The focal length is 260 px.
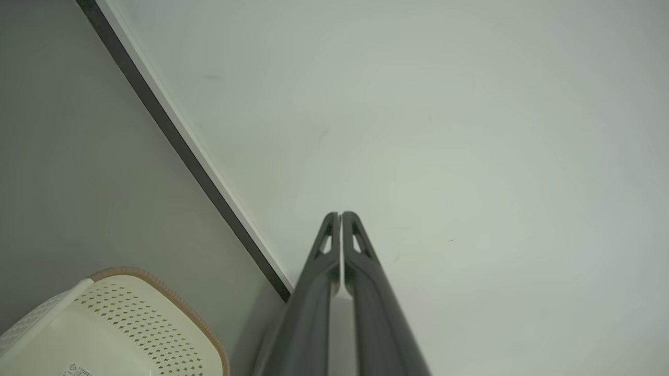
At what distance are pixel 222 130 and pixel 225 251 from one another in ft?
1.098

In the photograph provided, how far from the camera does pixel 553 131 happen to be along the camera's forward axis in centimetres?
54.3

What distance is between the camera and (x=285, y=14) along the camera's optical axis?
0.481 meters

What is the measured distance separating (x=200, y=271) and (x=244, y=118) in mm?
388

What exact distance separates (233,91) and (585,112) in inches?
30.06

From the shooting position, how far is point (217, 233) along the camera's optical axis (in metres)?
0.709

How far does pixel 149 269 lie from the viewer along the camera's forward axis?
50.7 cm

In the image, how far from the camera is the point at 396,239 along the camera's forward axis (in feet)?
2.412

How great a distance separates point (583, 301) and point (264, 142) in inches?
43.41

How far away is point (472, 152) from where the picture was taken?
1.926ft

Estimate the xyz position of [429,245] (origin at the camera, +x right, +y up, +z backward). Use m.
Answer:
(0.278, -0.135, -0.736)

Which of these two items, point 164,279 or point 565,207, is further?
point 565,207

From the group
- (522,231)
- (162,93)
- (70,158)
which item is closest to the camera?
(70,158)

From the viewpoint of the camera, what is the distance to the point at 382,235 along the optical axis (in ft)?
2.400

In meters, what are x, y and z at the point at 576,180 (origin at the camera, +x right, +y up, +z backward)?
(0.587, 0.046, -0.590)

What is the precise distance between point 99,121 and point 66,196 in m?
0.171

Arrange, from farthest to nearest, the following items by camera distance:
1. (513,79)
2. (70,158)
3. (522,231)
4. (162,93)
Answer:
(522,231)
(162,93)
(513,79)
(70,158)

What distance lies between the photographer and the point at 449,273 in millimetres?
783

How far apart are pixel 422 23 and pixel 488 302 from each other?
843 mm

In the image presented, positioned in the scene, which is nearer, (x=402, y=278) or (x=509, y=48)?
(x=509, y=48)

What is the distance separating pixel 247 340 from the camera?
702 millimetres

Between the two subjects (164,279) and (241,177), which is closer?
(164,279)

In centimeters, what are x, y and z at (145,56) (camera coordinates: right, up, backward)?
(-41.3, 31.4, -53.9)
